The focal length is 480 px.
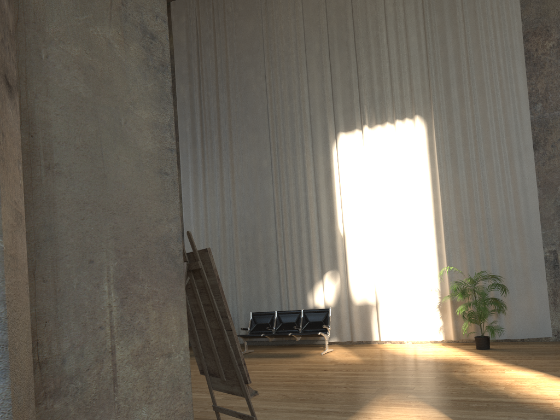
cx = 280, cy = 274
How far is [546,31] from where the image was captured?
8.49 meters

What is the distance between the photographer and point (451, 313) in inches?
354

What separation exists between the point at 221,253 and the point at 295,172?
2.56 metres

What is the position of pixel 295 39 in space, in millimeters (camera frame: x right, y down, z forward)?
(342, -5162, 10541)

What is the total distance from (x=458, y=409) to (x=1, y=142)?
4.35 metres

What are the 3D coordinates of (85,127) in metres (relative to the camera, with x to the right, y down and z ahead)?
(-0.94, -0.71, 2.31)

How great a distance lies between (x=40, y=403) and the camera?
6.52 ft

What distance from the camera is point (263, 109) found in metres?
10.9

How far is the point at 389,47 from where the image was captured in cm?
955

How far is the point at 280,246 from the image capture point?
1068 cm

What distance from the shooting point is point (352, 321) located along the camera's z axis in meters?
9.87

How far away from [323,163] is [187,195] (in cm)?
361

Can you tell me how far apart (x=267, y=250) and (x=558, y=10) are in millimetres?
7015

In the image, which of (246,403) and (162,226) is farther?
(246,403)

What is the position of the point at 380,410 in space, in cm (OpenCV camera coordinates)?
(97, 131, 464)

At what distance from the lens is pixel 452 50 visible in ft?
29.7

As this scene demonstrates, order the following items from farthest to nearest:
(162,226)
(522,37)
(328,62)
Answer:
(328,62), (522,37), (162,226)

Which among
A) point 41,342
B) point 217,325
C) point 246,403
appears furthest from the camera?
point 246,403

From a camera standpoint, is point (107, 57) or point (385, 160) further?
point (385, 160)

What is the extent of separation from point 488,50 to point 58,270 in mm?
9138

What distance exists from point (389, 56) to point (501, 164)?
3.11 metres

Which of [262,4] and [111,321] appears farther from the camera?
[262,4]

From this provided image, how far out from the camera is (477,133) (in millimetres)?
8827
